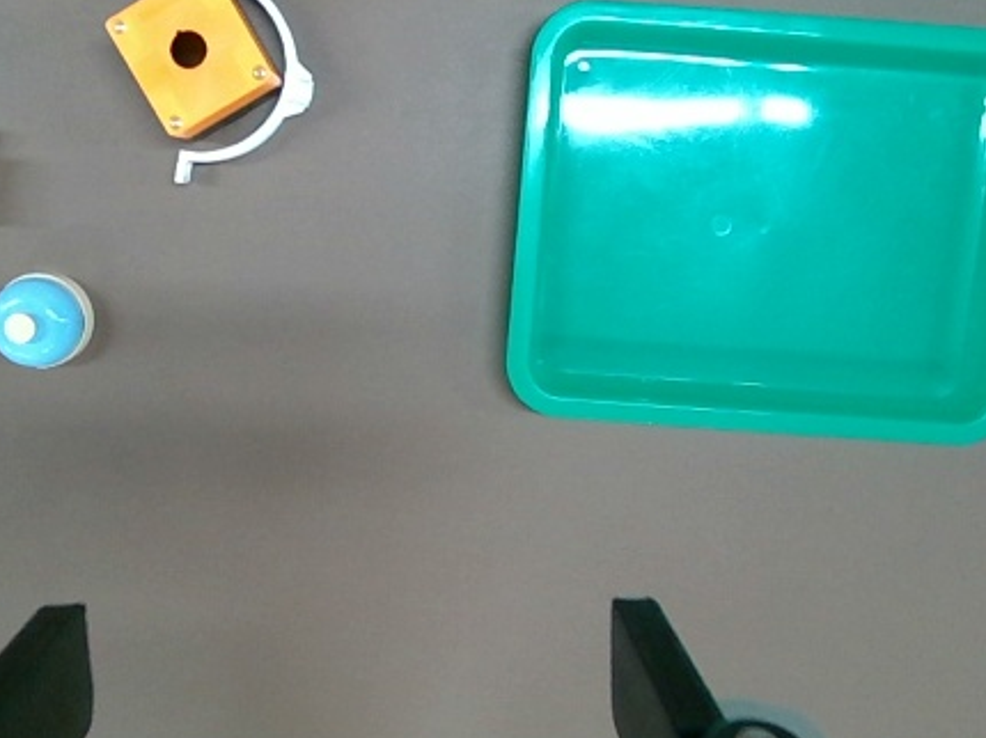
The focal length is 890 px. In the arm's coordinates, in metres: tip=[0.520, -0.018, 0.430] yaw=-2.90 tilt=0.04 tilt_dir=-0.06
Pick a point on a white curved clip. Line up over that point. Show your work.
White curved clip: pixel (299, 85)
Spot straight below the gripper: (410, 315)
Offset right in the picture: about -0.068 m
Offset up in the picture: about 0.151 m
Picture right, in the arm's axes = (cos(yaw), sin(yaw)) = (cos(-2.90), sin(-2.90)) = (-0.971, -0.239)
Picture up, in the arm's axes = (-sin(yaw), cos(yaw)) = (0.239, -0.971)
Move = offset right * picture right + offset up * picture up = -0.068 * (-0.971, -0.239) + 0.151 * (0.239, -0.971) = (0.102, -0.130) m
Goal = tip + move = (0.520, -0.018) + (0.102, -0.130) = (0.622, -0.148) m
Length of the move = sqrt(0.102^2 + (-0.130)^2) = 0.165 m
Already lined up (within 0.02 m)? 0.165 >= 0.02, so no
